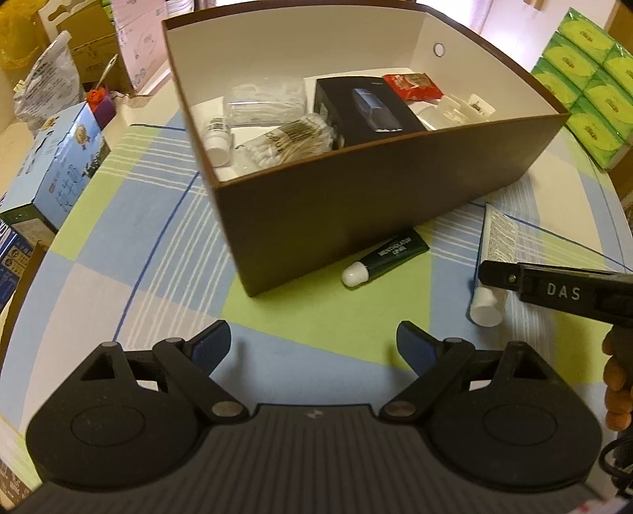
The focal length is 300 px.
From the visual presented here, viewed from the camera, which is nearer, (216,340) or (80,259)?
(216,340)

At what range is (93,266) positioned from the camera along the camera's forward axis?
0.641 feet

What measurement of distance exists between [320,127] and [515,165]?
19.2 centimetres

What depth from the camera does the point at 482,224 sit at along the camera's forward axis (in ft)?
0.822

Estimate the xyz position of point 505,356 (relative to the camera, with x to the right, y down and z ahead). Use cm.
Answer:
(6.2, 3.3, 7.5)

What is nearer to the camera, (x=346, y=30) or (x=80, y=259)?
(x=80, y=259)

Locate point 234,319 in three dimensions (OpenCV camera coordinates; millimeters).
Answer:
(-52, 45, 192)

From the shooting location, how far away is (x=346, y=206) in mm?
149

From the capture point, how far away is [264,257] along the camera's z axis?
0.157 meters

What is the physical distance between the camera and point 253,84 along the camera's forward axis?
0.271 m

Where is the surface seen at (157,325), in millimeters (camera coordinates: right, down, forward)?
(-108, 51, 182)

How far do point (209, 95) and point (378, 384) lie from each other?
0.331 m

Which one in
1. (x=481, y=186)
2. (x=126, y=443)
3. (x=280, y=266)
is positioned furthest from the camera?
(x=481, y=186)

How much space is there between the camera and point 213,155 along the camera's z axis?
23.4 centimetres

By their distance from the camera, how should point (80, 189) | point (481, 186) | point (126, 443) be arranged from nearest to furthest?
point (126, 443) < point (481, 186) < point (80, 189)

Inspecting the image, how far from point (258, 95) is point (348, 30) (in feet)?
0.491

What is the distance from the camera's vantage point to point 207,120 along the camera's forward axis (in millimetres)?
278

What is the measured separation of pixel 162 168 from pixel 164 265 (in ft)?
0.342

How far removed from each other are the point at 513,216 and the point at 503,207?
15mm

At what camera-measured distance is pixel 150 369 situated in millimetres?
83

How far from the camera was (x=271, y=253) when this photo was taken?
157 mm

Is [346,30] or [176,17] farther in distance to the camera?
[346,30]

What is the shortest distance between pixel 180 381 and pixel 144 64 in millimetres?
1199
